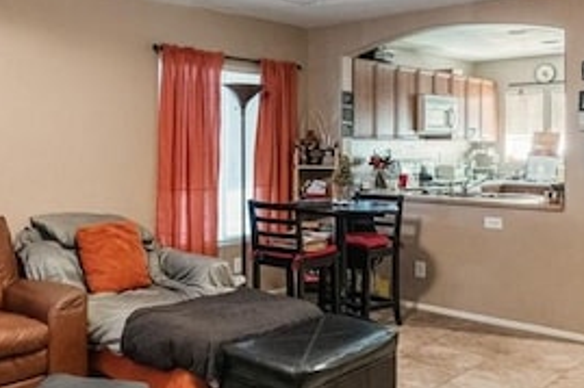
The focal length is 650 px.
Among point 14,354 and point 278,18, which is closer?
point 14,354

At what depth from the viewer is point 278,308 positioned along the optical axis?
3595 mm

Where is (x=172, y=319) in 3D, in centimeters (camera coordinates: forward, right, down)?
(330, -62, 64)

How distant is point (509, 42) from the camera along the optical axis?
24.8 feet

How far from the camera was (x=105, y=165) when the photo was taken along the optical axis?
4577mm

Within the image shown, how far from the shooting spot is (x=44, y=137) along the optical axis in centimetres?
419

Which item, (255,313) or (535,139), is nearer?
(255,313)

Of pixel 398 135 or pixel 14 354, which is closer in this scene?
pixel 14 354

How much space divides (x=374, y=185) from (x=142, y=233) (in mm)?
2799

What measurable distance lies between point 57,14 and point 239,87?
175 centimetres

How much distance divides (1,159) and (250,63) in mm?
2466

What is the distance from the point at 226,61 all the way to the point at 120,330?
110 inches

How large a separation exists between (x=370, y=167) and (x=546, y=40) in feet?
8.25

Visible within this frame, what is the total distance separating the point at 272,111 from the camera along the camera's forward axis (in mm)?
5886

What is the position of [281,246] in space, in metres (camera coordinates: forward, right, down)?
(4.78, -0.10, 0.37)

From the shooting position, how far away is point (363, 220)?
17.2 feet

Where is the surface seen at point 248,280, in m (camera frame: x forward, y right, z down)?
(5.49, -0.39, 0.72)

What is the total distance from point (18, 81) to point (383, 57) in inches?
164

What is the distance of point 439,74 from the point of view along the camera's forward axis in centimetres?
764

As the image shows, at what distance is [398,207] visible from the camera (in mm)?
5284

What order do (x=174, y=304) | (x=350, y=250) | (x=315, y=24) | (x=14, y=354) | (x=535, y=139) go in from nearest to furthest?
(x=14, y=354) < (x=174, y=304) < (x=350, y=250) < (x=315, y=24) < (x=535, y=139)

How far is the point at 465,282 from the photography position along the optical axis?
5520 millimetres

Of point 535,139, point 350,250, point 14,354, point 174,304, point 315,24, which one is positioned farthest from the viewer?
point 535,139
